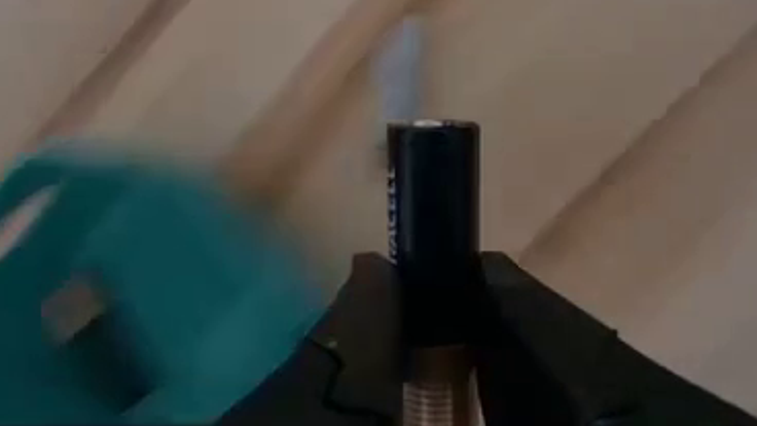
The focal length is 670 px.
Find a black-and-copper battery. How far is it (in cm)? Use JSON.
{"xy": [433, 143], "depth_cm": 9.3}
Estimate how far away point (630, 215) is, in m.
0.202
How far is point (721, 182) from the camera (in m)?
0.196
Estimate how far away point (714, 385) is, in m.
0.203
